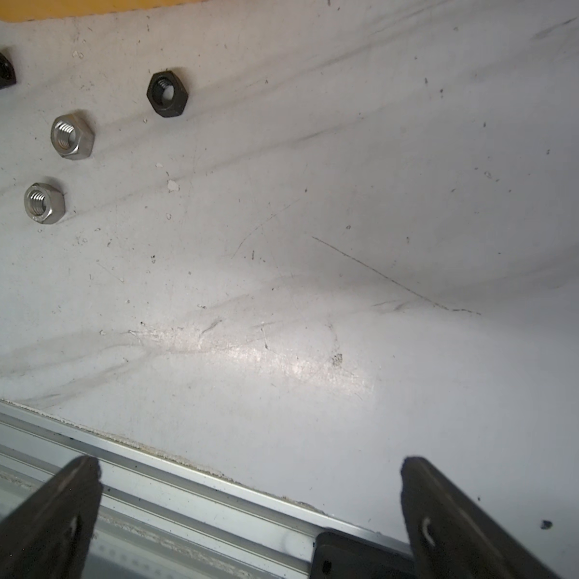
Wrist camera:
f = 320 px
Question: Using clock directions with 12 straight ahead, is the silver-grey nut @ (71, 133) nearer 3 o'clock or 9 o'clock for someone behind the camera facing the same way?
Answer: 9 o'clock

Question: Seen from the wrist camera, if the gripper carried a box over to the silver-grey nut @ (71, 133), which way would the gripper move, left or right?
Answer: left

